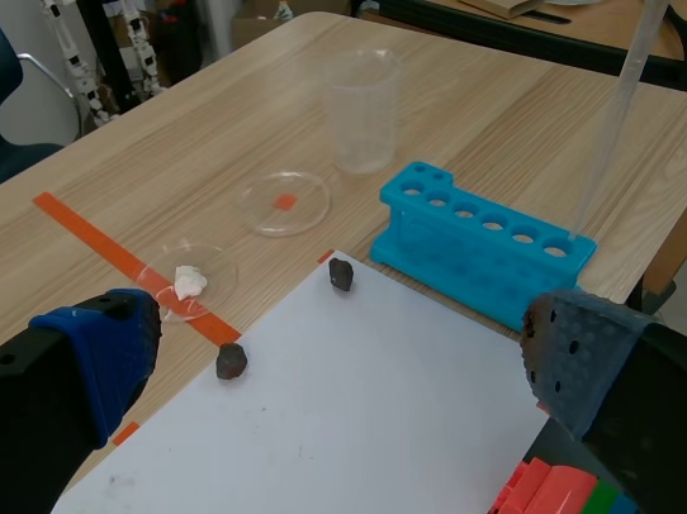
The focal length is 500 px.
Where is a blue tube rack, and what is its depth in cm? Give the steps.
Location: (483, 253)
Endpoints: (451, 298), (496, 203)
Span in pixels = √((496 − 451)² + (298 − 203)²) = 105 px
Physical span ≈ 8.0 cm
Depth = focal length × physical span ÷ span in pixels = 500 × 8.0 ÷ 105 = 38.1 cm
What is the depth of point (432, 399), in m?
0.343
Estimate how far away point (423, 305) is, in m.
0.395
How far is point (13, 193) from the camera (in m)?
0.558
